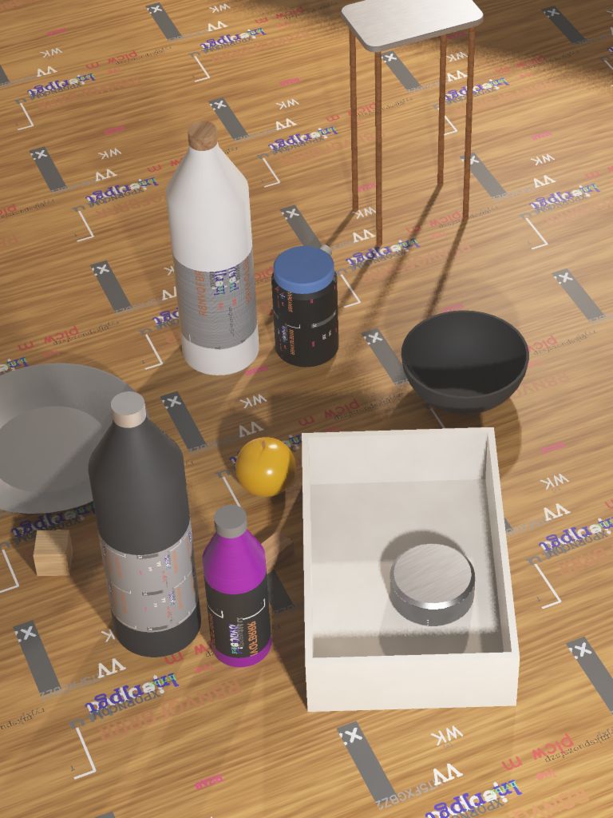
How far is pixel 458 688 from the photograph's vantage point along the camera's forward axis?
1850mm

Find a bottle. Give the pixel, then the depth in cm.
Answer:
[144, 532], 179.3 cm

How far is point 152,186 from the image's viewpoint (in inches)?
96.33

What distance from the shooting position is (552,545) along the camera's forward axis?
79.16 inches

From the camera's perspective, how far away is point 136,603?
1.867 m

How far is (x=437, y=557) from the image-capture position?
1.954 meters

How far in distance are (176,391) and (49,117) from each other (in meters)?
0.551

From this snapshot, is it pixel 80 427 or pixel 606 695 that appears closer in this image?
pixel 606 695

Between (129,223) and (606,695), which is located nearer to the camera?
(606,695)

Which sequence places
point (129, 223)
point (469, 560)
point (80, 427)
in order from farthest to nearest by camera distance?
point (129, 223), point (80, 427), point (469, 560)

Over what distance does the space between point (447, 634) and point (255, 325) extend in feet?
1.495

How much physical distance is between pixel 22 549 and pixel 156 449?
1.098ft

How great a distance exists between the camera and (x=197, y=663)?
1.918 metres

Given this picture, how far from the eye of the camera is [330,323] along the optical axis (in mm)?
2168

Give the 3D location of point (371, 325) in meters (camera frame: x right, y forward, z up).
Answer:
(0.075, 2.254, 0.096)

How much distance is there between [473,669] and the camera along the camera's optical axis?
182.9 centimetres

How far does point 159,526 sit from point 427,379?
1.603ft

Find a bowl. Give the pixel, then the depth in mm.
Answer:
[464,361], 2196 mm

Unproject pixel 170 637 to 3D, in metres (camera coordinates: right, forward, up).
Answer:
(-0.133, 1.908, -0.224)
